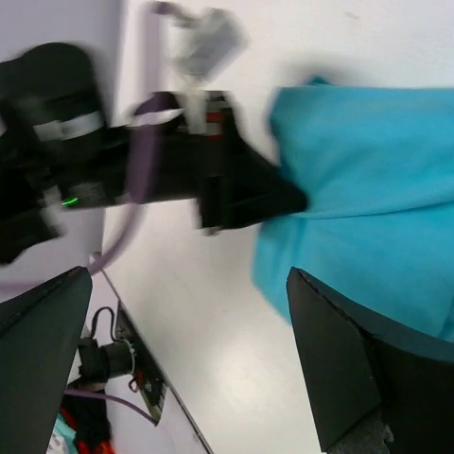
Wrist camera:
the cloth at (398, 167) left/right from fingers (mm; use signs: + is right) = 126
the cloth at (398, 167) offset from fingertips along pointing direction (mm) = 95
